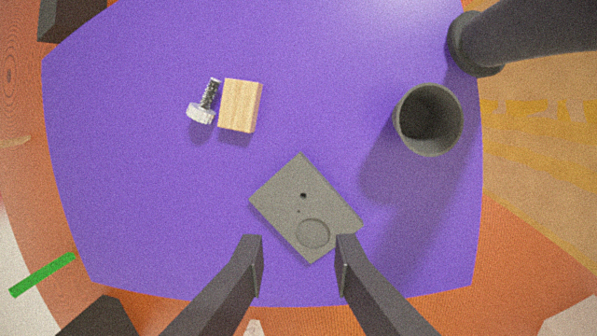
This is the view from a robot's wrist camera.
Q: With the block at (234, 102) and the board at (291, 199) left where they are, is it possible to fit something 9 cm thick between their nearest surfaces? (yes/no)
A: no
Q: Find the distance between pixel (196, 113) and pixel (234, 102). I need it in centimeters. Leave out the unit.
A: 5
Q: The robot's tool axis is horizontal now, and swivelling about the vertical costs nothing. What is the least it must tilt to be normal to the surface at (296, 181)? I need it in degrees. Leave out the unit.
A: 90
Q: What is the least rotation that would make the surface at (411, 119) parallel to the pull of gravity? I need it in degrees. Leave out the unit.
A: 90
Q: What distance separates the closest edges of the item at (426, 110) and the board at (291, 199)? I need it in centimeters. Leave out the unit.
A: 10
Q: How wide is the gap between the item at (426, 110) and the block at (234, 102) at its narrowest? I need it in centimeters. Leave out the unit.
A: 16
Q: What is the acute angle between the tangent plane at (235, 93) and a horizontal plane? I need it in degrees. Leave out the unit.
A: 0
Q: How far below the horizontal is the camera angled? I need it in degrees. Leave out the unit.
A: 75
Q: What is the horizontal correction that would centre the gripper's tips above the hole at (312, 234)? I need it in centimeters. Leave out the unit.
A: 8
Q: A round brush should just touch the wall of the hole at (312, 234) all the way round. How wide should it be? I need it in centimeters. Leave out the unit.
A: 5
